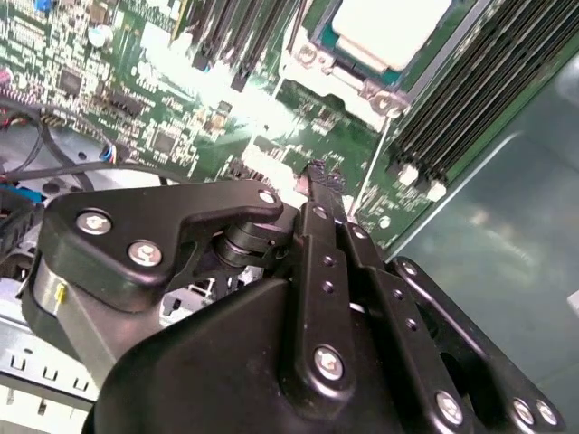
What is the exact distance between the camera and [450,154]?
0.670 feet

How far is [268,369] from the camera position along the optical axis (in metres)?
0.064

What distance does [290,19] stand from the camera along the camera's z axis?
0.173 m

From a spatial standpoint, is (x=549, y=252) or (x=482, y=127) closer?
(x=482, y=127)

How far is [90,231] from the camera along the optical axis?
0.068 metres

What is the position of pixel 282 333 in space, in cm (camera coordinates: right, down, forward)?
(-0.1, 2.4, 7.3)

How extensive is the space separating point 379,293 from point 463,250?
0.158 m

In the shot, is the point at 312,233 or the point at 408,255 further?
the point at 408,255

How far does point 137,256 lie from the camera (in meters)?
0.069

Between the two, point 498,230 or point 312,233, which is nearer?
point 312,233

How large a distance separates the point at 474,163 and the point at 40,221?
24.9cm

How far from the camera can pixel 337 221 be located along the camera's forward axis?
0.132 m

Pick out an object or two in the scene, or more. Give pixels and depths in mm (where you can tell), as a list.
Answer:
- cpu cover (357, 85): 185 mm
- locking lever (378, 154)

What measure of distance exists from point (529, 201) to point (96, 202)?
20.8cm

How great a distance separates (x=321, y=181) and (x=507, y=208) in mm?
119

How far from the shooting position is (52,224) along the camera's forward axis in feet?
0.218

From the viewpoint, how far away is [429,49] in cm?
17.6

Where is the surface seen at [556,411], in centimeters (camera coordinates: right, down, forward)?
(6.4, 4.7, 8.4)
